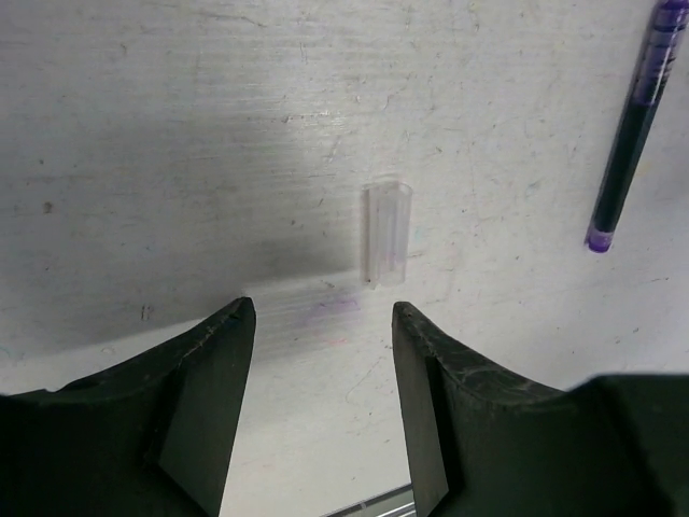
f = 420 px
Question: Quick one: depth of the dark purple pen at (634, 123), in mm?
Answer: 171 millimetres from the camera.

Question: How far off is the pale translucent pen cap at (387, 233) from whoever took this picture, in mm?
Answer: Its depth is about 160 millimetres.

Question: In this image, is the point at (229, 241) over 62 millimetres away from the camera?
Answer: yes

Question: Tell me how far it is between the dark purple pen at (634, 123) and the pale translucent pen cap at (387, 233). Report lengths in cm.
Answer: The distance is about 11.3 centimetres.

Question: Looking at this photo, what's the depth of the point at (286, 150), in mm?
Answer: Close to 127 millimetres.

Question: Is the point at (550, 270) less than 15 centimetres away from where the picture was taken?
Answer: no

